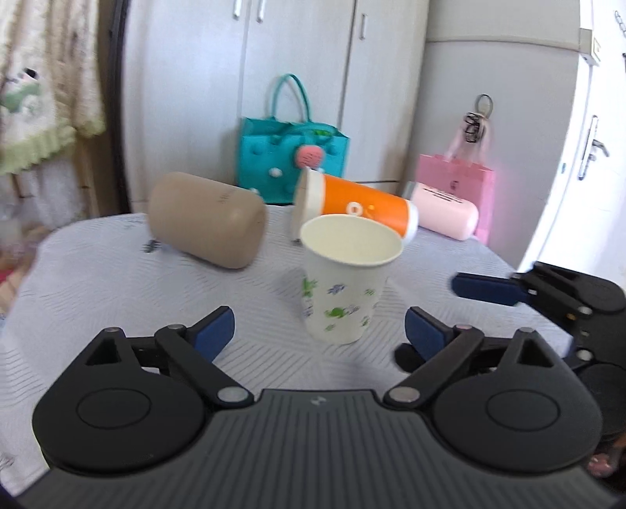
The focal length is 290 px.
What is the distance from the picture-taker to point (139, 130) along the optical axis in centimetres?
67.0

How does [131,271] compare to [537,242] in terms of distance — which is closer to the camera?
[131,271]

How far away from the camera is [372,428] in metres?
0.049

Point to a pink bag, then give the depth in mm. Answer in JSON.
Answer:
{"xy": [469, 184], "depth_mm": 798}

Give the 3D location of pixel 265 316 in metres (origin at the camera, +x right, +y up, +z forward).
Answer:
(-0.040, -0.058, 0.224)

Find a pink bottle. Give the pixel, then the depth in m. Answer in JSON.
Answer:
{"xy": [445, 211], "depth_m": 0.375}

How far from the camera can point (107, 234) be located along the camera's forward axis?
28.0 centimetres

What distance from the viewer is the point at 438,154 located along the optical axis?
966 millimetres

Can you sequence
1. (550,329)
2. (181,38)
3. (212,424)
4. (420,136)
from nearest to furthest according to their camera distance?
(212,424) → (550,329) → (181,38) → (420,136)

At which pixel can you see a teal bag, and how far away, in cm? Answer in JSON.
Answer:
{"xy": [291, 160], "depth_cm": 72.1}

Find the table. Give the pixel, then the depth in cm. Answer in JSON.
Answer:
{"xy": [117, 282], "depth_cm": 22.1}

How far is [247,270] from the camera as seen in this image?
27.0 cm

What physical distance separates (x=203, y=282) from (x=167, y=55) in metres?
0.720

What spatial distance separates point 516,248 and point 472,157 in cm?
32.0

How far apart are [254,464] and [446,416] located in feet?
0.131

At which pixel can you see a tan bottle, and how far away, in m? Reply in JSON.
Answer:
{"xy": [207, 225], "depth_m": 0.236}

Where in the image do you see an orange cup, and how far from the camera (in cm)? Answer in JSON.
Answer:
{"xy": [359, 204], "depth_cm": 29.7}

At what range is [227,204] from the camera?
0.777 ft

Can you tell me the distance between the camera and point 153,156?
729 millimetres

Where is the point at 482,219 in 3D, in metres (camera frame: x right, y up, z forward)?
(0.504, 0.071, 0.782)

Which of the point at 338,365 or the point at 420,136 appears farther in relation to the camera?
the point at 420,136

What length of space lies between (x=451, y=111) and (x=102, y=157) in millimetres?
1292

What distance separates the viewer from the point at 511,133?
694 millimetres
